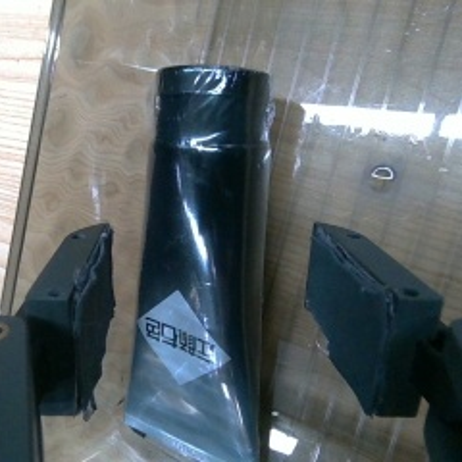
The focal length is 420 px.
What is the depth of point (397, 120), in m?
0.132
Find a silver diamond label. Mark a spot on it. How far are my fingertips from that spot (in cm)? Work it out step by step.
Where the fingertips would meet: pixel (207, 255), depth: about 11.2 cm
Silver diamond label: pixel (176, 335), depth: about 14.6 cm
Ahead = object depth - fingertip depth = 14.6 - 11.2 = 3.4 cm
Right of the fingertips: about -0.8 cm
Down from the fingertips: about 3.0 cm
Total distance = sqrt(ahead^2 + right^2 + down^2) = sqrt(3.4^2 + (-0.8)^2 + 3.0^2) = 4.6 cm
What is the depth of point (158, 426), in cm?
16.4
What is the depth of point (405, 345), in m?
0.071
